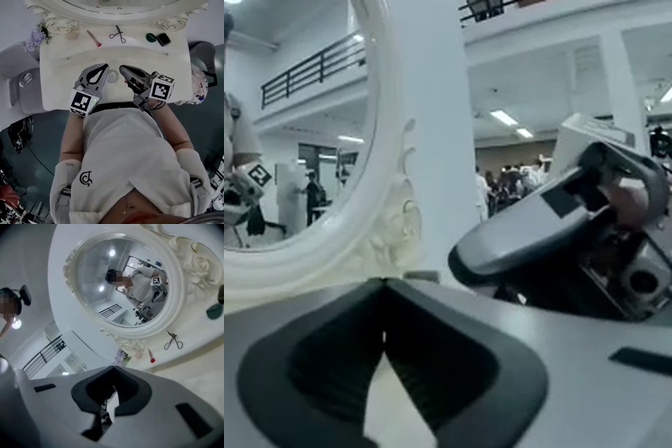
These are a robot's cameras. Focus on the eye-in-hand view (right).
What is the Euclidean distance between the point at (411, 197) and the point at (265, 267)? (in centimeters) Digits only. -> 32.7
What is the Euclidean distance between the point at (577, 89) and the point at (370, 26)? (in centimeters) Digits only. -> 447.4
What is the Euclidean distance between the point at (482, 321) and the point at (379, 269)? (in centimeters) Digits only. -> 40.2
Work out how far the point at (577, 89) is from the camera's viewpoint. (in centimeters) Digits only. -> 379.5
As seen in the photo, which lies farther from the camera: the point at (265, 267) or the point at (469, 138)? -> point at (469, 138)
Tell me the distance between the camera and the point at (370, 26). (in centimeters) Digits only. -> 40.1
